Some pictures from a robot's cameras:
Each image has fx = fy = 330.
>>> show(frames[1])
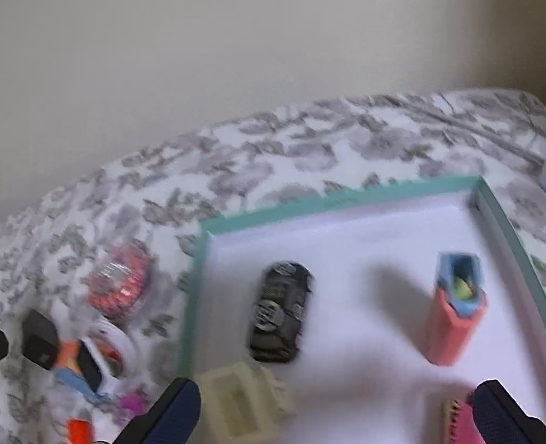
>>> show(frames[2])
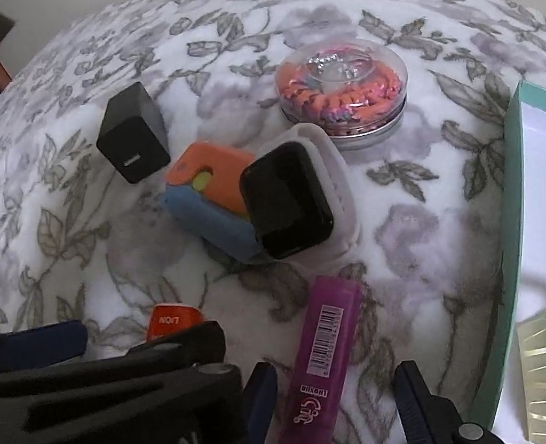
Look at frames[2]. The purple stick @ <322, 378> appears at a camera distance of 10.7 cm.
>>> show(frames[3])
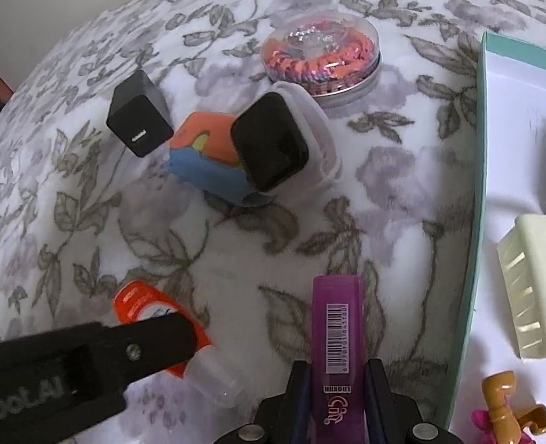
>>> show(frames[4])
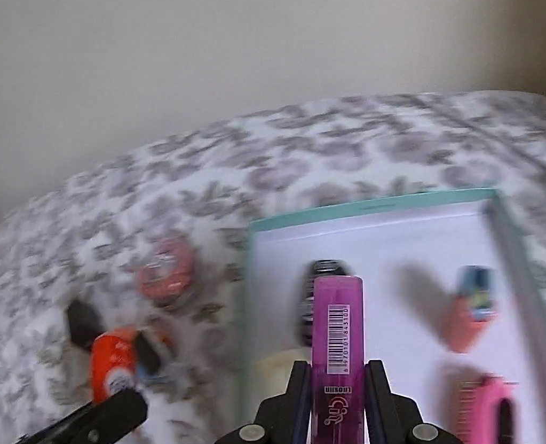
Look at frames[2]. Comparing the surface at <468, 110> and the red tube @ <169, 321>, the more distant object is the surface at <468, 110>.
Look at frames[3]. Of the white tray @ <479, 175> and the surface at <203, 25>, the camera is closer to the white tray @ <479, 175>.
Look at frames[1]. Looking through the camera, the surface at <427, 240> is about 22.9 cm away.
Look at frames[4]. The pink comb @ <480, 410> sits 13.8 cm from the camera.
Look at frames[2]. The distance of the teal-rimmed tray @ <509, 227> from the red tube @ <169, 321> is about 14.4 cm.
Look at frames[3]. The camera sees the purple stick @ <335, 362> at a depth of 10.8 cm.
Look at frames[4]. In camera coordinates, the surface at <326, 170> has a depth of 36.0 cm.
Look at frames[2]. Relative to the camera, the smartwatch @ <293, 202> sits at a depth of 11.0 cm.
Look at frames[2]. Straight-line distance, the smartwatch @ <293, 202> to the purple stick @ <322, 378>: 6.3 cm.
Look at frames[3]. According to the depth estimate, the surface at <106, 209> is 20.5 cm from the camera.
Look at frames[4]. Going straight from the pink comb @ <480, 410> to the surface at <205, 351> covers 22.3 cm.
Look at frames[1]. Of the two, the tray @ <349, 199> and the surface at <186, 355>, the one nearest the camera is the surface at <186, 355>.
